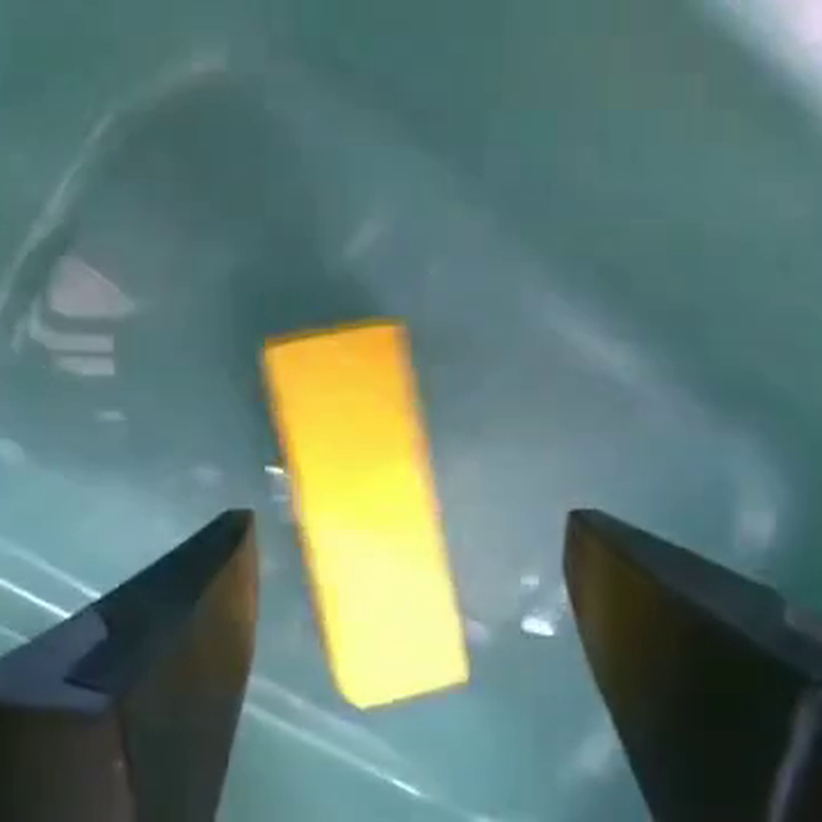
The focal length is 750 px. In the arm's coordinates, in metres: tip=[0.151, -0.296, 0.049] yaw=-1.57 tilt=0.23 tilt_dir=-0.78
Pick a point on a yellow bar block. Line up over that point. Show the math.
Yellow bar block: pixel (368, 514)
Spot straight below the gripper: (384, 482)
Error right in the image ≈ -0.003 m
Error up in the image ≈ -0.006 m
Image right, in the arm's axes = (cos(yaw), sin(yaw)) = (cos(-1.57), sin(-1.57)) = (0.001, -1.000)
Image up, in the arm's axes = (-sin(yaw), cos(yaw)) = (1.000, 0.001)
Move = error right · image right + error up · image up = -0.003 · (0.001, -1.000) + (-0.006) · (1.000, 0.001) = (-0.006, 0.003) m
Target = tip + move = (0.151, -0.296) + (-0.006, 0.003) = (0.145, -0.293) m
Length of the move = √((-0.006)² + 0.003²) = 0.007 m
Already lined up (within 0.02 m)? 0.007 < 0.02, so yes
